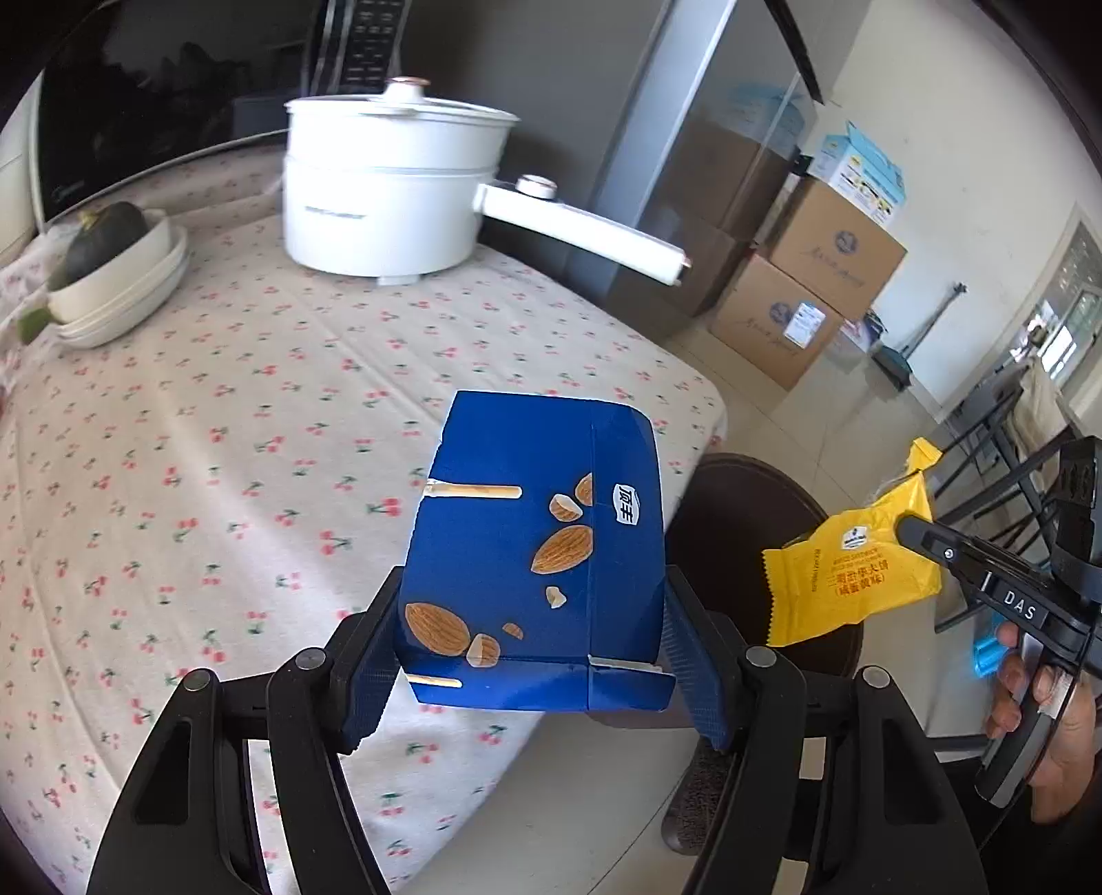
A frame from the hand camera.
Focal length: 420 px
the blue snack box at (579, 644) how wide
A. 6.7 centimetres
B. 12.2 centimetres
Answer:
A
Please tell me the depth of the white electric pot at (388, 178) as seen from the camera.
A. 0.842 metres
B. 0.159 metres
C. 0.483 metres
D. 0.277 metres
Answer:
D
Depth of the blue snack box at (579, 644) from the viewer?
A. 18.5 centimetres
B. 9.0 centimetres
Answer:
B
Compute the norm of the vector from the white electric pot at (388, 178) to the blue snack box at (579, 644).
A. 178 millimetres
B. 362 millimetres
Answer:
B
